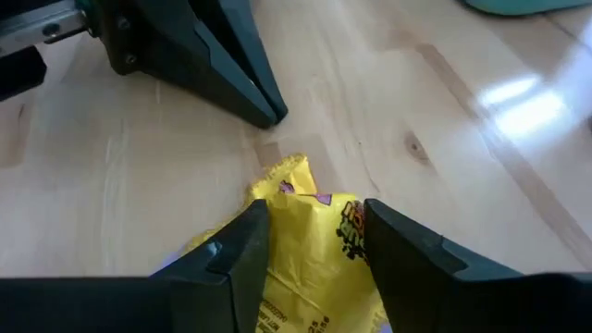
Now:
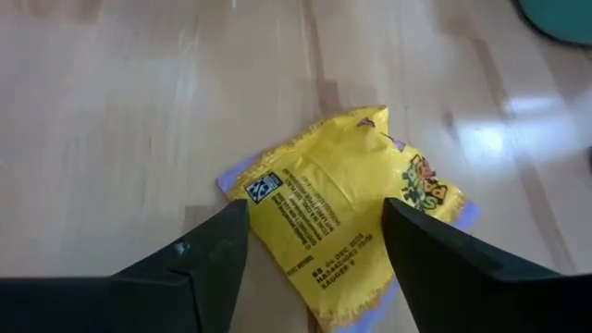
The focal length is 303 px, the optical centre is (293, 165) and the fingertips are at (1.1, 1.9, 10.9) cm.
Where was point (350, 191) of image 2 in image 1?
[288, 275]
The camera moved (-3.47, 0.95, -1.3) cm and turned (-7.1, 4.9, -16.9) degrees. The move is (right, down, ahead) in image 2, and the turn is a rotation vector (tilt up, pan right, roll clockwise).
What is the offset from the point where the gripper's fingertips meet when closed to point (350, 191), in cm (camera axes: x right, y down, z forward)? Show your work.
In image 1: (288, 275)
Lens distortion: small
Without the rotation = (288, 275) rotated by (7.1, -4.9, 16.9) degrees = (237, 226)
Disparity in x = 237 - 350 = -113 px
Pixels from centre = 237 - 293 = -56 px
Depth = (focal length * move right - pixels from centre * move ahead) / disparity = (303 * (-3.47) - (-56) * (-1.3)) / (-113) = (-1051.41 - 72.8) / (-113) = -1124.21 / (-113) = 9.9 cm
Right of the camera = (x - centre x) * depth / focal length = (350 - 293) * 9.9 / 303 = 1.9 cm
Down from the camera = (y - centre y) * depth / focal length = (191 - 165) * 9.9 / 303 = 0.8 cm
Offset = (right, down, depth) - fingertips = (1.9, 0.8, 9.9) - (1.1, 1.9, 10.9) = (0.8, -1.1, -1.0) cm
Between the fingers? maybe
